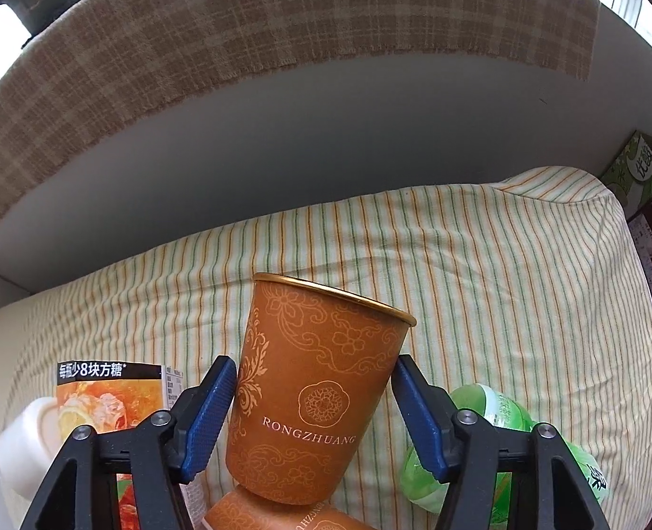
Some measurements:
<question>What's the length of the vector from the surface at 174,309 to the surface at 138,343? No need to be exact.</question>
<answer>0.04 meters.</answer>
<question>What's the length of the vector from the surface at 196,273 to the surface at 366,419? No need to be exact.</question>
<answer>0.15 meters.</answer>
<question>What's the length of the vector from the surface at 147,419 to the surface at 370,72? No need to be exact.</question>
<answer>0.26 meters.</answer>
<question>Check whether the distance from the camera to the surface at 196,273 exceeds 0.1 meters.</question>
<answer>Yes.</answer>
<question>Give the depth of the surface at 366,419 relative to the camera. No need to be exact.</question>
<answer>0.10 meters.</answer>
<question>Let me know how far beyond the surface at 147,419 the surface at 174,309 sits along the viewing direction. No need to be exact.</question>
<answer>0.12 meters.</answer>
